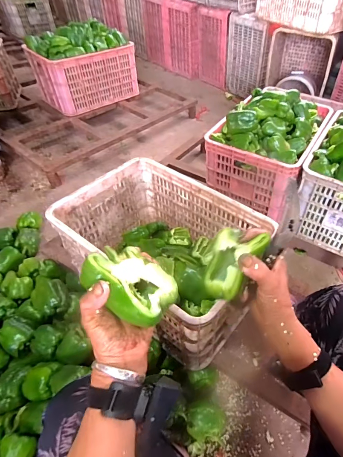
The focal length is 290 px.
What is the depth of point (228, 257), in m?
0.374
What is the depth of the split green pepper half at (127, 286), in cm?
34.6
